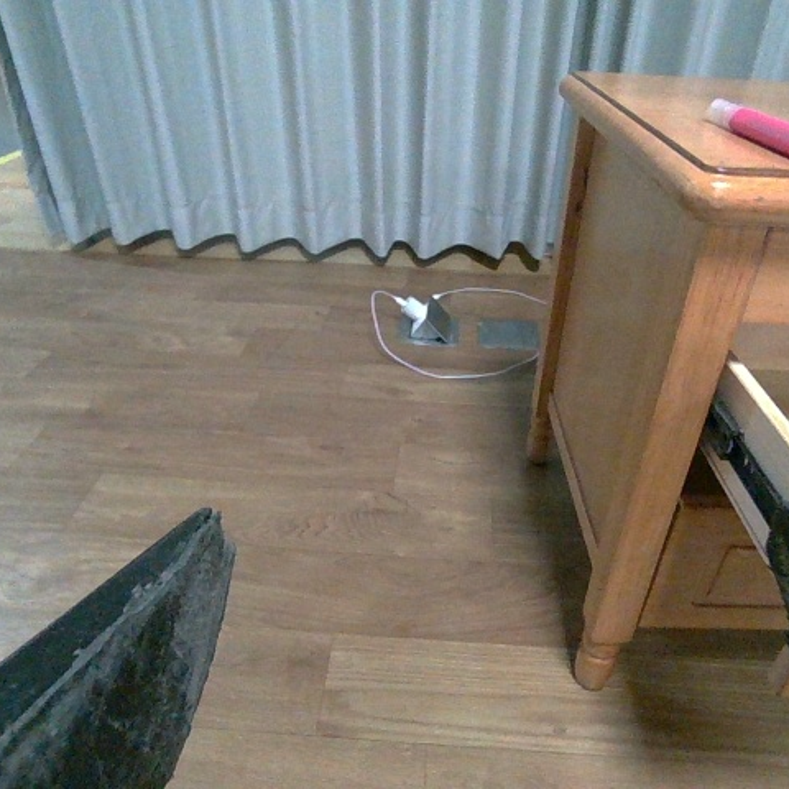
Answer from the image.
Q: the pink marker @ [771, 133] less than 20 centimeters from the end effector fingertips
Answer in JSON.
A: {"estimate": false}
